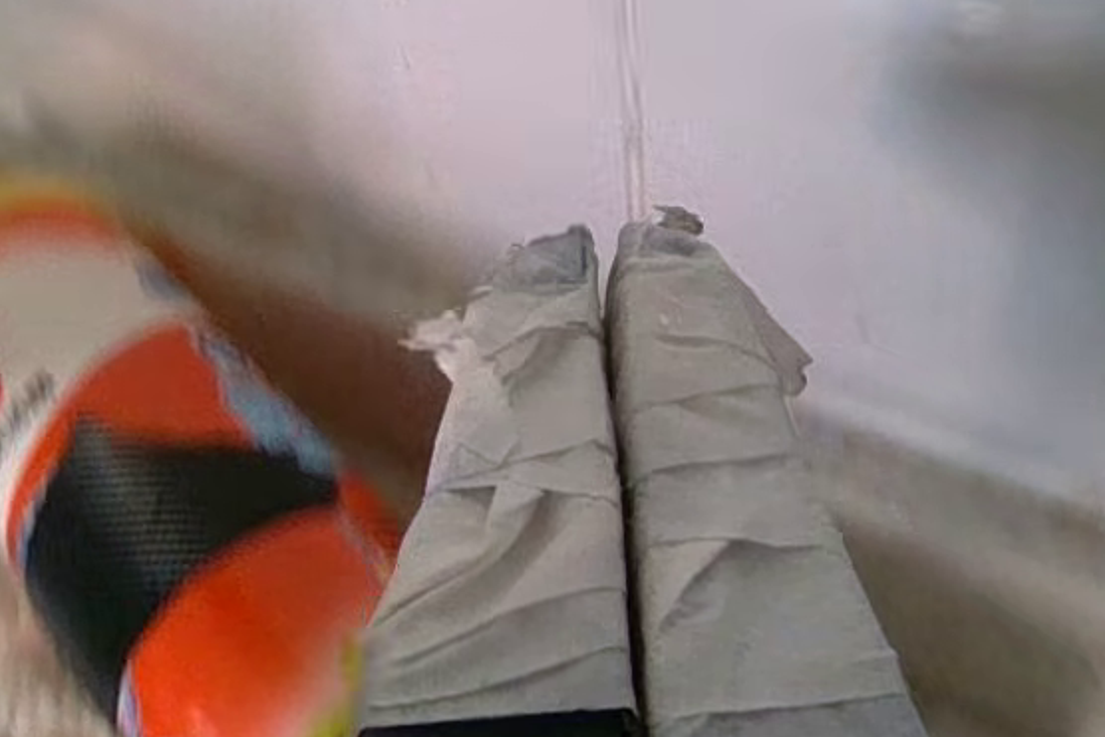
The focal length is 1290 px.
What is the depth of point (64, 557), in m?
0.195
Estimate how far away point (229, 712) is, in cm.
17.2
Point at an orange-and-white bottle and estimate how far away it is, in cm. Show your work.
Pixel: (122, 505)
Edges: (39, 617), (313, 427)
Apparent size = sqrt((313 - 39)**2 + (617 - 427)**2) = 333 px
Actual size ~ 5.1 cm
Depth = focal length * actual size / apparent size = 1290 * 5.1 / 333 = 19.8 cm
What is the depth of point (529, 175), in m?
0.205
